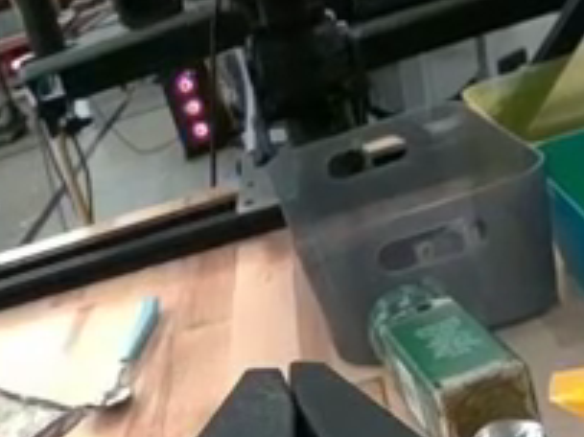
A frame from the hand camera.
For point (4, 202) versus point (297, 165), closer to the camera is point (297, 165).
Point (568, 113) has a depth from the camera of 0.721 meters.
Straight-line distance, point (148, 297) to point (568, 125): 0.340 meters.
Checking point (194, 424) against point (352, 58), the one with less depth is point (194, 424).
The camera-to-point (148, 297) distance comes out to 0.703 meters.
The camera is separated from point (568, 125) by 0.720 meters.
